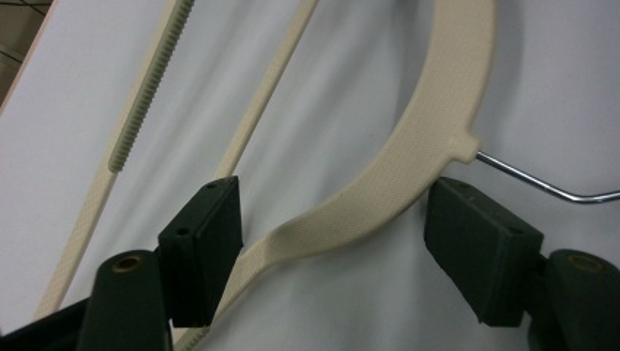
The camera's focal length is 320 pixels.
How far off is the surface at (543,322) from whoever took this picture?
About 61 mm.

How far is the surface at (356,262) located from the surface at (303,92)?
About 81 mm.

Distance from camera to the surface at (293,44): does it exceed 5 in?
Yes

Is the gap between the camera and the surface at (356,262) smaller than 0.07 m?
No

